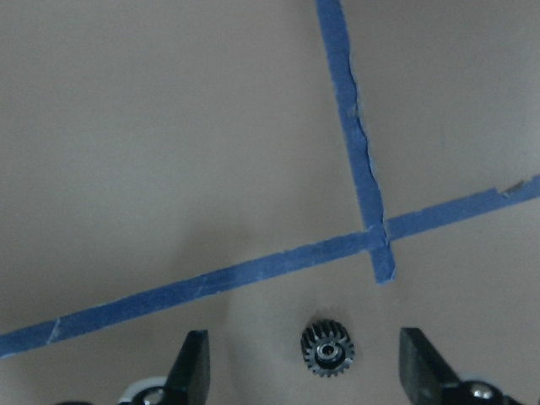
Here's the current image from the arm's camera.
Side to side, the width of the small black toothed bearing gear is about 22 millimeters.
